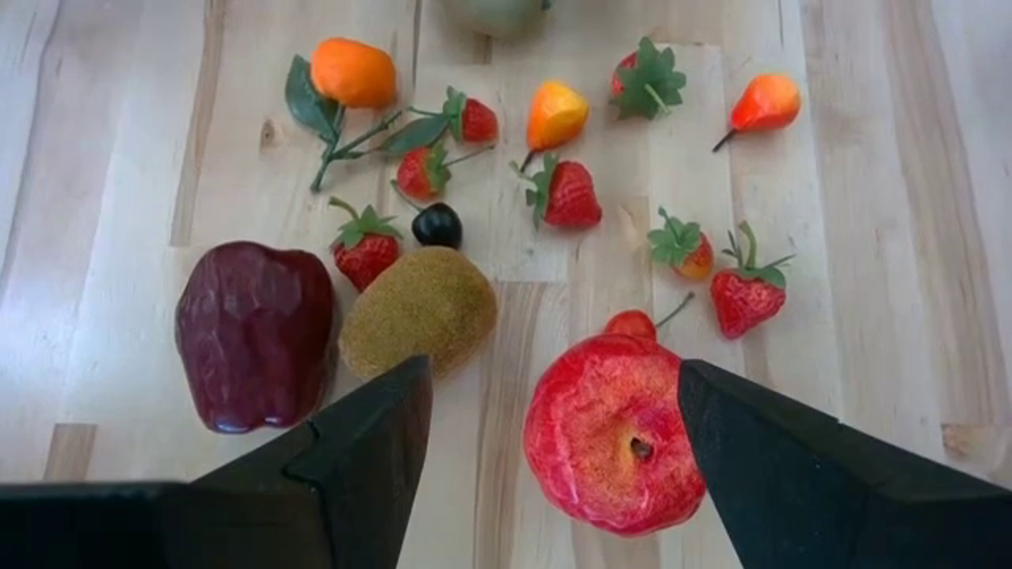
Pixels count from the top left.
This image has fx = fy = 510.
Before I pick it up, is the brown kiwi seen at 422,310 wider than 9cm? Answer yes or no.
No.
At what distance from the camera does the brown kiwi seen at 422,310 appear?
21.2cm.
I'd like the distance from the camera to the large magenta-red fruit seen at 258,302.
20.9cm.
